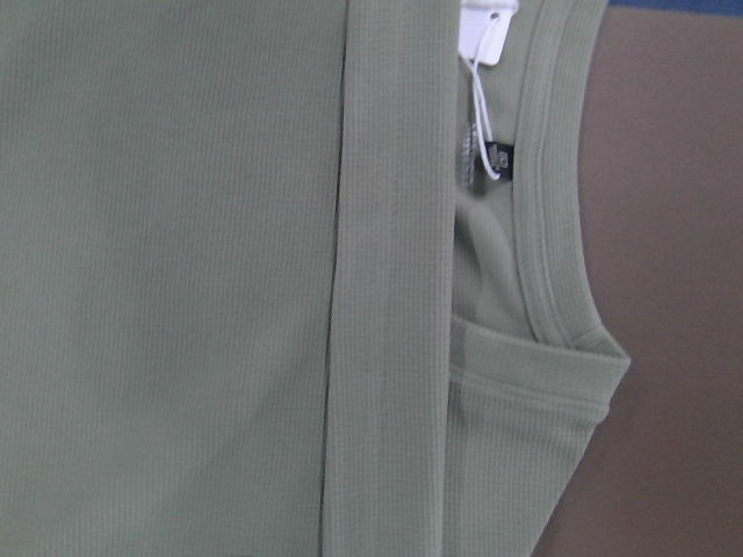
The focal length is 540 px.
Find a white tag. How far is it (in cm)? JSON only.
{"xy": [476, 20], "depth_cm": 21.6}
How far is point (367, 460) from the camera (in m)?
0.204
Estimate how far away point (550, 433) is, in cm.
20.6
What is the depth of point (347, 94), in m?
0.209
